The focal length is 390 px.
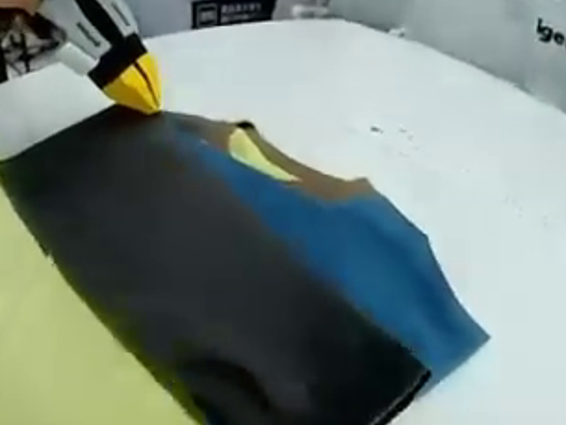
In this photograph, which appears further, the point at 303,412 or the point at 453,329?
the point at 453,329

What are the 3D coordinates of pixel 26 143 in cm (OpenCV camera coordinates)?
(-23.5, -7.5, 30.7)

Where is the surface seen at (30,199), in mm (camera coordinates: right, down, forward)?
(-171, -16, 229)

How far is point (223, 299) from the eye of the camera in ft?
0.56

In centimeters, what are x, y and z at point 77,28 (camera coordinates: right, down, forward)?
(-14.1, -13.9, 23.2)

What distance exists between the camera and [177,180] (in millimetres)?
240

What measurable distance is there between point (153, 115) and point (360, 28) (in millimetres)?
783

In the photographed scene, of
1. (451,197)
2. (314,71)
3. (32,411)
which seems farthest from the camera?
(314,71)

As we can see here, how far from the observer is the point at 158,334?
15.8 cm

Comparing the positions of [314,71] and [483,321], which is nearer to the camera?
[483,321]

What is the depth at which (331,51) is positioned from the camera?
637 millimetres

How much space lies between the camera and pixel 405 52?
2.413 feet

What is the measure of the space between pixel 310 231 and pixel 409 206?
9.2 cm

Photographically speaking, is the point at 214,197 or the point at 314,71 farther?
the point at 314,71

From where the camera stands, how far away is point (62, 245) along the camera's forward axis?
19.9 centimetres

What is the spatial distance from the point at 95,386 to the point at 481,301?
0.688 feet

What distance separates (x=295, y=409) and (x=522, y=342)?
0.14 m

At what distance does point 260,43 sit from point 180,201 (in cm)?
49.5

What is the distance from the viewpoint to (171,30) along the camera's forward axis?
1998 millimetres

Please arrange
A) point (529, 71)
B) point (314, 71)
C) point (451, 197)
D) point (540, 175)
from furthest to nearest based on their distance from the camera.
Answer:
point (529, 71) > point (314, 71) > point (540, 175) > point (451, 197)

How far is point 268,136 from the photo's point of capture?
33.3cm

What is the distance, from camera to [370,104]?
0.43 m

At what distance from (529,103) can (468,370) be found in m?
0.70
